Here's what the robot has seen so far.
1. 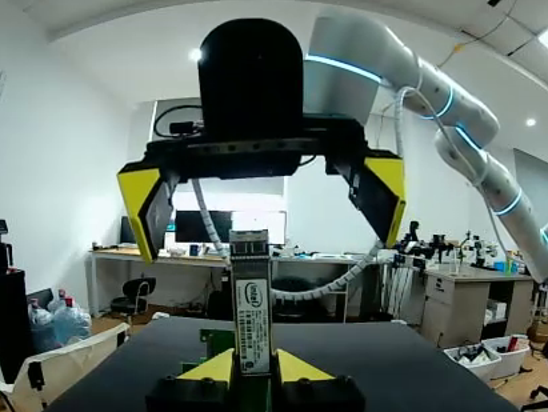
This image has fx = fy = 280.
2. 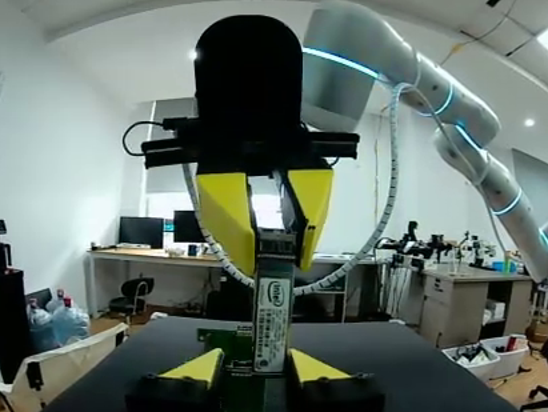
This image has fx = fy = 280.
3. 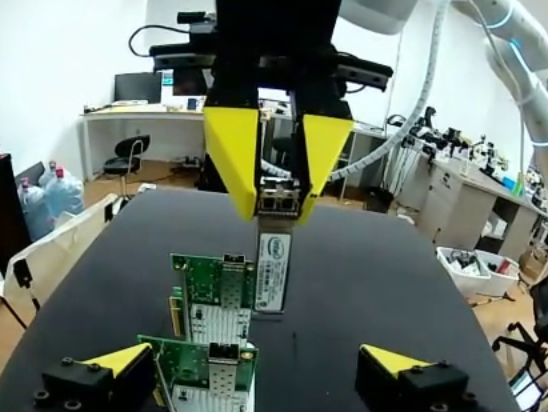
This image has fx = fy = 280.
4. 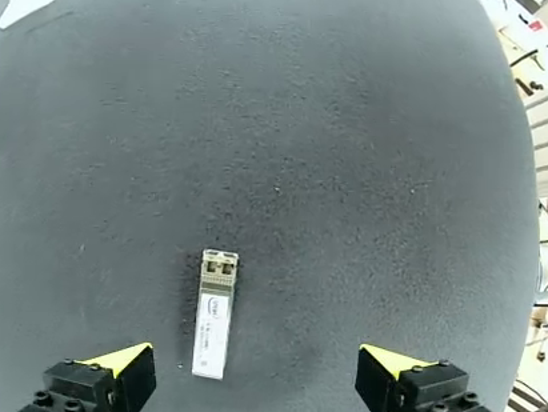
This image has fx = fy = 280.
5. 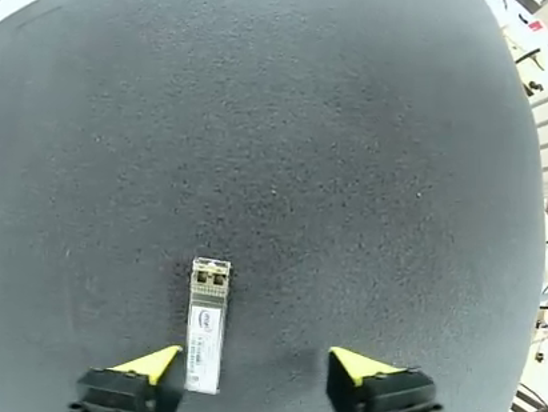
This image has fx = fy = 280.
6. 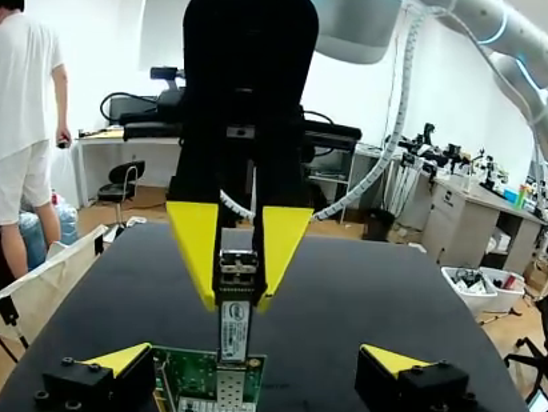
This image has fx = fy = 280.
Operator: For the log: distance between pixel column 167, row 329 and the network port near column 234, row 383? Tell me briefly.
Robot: approx 0.23m
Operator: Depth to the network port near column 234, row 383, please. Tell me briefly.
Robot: About 0.12m from the camera.
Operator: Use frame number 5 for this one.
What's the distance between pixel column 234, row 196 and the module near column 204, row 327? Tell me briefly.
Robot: 0.05m or so.
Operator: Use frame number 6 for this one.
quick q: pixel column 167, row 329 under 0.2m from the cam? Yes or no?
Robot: No
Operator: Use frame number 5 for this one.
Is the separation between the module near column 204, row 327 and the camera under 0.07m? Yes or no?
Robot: No
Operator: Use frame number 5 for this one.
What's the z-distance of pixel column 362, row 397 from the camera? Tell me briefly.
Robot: Around 0.07m.
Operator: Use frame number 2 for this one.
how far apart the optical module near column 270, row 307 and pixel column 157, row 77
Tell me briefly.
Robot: Estimated: 3.18m.
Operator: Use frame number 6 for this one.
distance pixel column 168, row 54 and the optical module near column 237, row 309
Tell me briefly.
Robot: About 3.17m.
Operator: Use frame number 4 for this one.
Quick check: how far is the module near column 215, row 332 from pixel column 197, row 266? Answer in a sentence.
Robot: My estimate is 0.03m.
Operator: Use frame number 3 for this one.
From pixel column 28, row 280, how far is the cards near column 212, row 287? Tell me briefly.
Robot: roughly 0.69m
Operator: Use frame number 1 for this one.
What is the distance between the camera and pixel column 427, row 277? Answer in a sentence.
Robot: Pixel column 427, row 277 sits about 1.91m away.
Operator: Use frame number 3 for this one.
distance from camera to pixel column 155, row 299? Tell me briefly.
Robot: Depth: 0.34m.
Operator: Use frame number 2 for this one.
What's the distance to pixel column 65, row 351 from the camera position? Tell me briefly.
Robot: Somewhere near 0.55m.
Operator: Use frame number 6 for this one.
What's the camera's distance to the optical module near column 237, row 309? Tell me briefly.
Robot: 0.11m or so.
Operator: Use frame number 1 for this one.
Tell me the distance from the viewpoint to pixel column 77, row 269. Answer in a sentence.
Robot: The depth is 2.15m.
